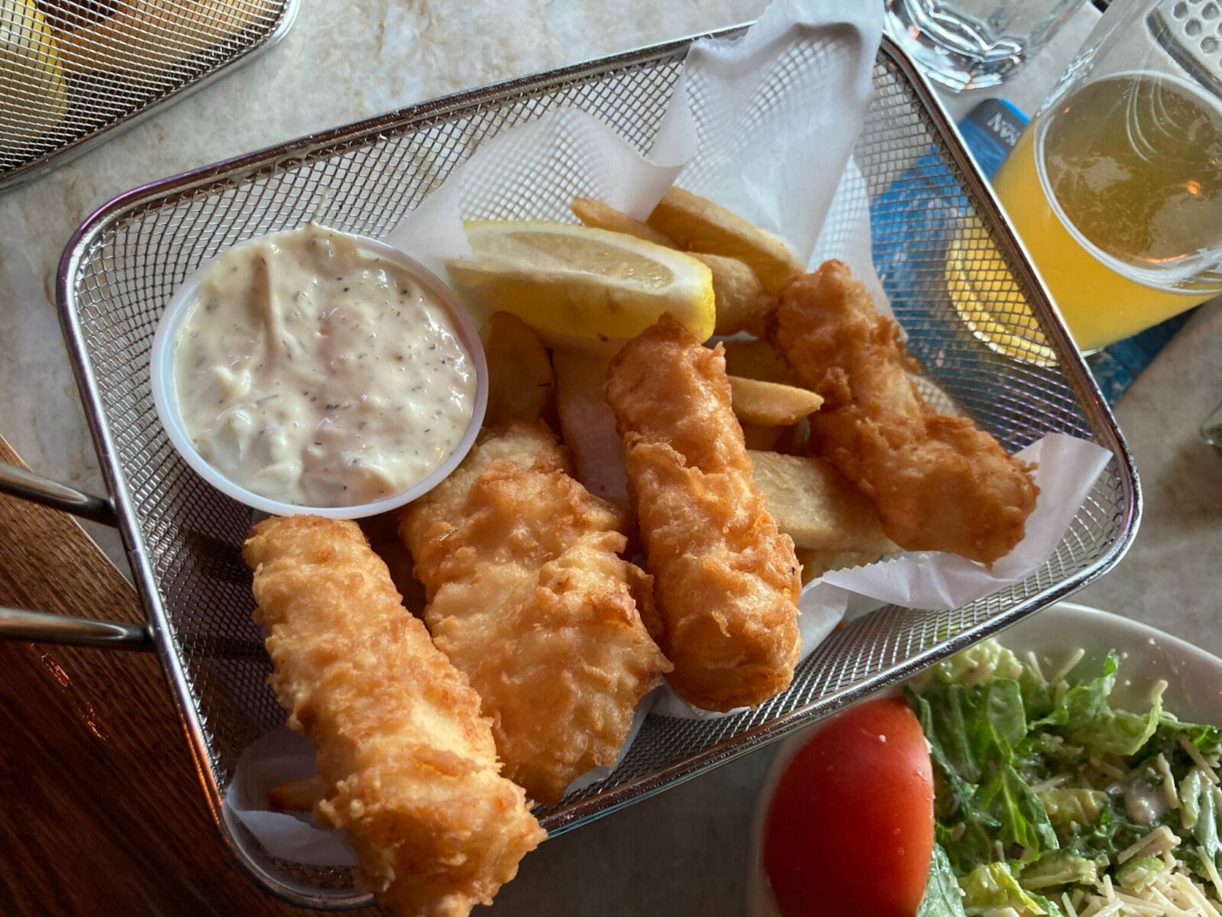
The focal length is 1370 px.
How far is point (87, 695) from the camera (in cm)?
32.0
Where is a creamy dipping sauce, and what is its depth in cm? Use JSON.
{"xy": [321, 372], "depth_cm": 31.7}
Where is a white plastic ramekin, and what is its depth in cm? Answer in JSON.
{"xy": [276, 505], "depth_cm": 30.7}
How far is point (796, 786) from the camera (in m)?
0.332
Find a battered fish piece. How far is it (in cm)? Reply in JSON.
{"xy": [703, 525], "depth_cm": 29.9}
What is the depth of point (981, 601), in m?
0.342
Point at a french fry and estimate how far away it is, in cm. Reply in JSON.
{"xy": [589, 423], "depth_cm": 34.4}
